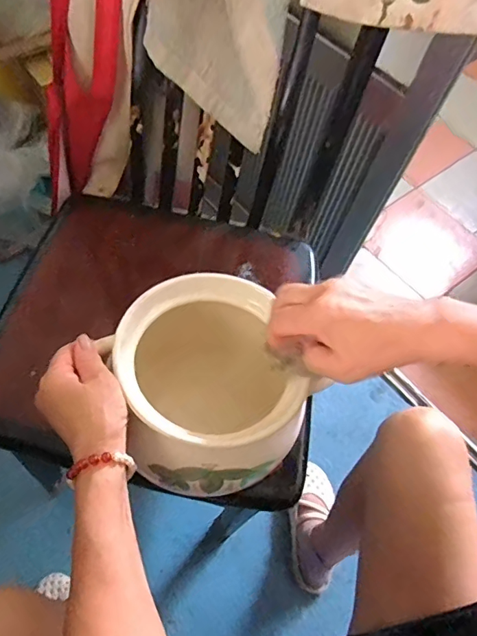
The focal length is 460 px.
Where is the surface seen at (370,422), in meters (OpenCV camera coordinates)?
(0.286, 0.239, 1.048)

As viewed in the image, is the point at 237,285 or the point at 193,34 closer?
the point at 237,285

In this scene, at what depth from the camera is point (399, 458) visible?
1.849 feet

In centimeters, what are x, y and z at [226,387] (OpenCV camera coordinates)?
(-1.6, 8.4, 53.5)

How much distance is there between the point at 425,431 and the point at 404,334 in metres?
0.251

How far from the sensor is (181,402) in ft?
1.723

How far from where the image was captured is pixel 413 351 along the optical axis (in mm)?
350

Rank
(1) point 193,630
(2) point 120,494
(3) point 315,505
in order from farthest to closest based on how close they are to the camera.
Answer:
(3) point 315,505 > (1) point 193,630 > (2) point 120,494

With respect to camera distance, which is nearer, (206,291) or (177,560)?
(206,291)

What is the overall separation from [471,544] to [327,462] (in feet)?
1.607

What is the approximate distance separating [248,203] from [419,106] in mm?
360

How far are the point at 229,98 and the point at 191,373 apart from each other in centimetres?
31.8

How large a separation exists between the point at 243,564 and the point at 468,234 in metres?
1.228

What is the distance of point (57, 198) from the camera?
2.293 ft

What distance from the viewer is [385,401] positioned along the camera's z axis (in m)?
1.069

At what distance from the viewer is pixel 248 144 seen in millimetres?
587

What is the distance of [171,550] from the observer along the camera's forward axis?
0.810m

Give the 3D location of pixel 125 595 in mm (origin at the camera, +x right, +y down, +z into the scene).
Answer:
(-75, 187, 283)

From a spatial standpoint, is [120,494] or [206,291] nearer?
[120,494]

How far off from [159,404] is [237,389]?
9.1cm

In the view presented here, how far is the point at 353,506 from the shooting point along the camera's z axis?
597mm

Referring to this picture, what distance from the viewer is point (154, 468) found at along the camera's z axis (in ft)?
1.280

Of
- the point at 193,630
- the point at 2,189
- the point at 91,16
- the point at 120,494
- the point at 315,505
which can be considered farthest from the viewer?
the point at 2,189
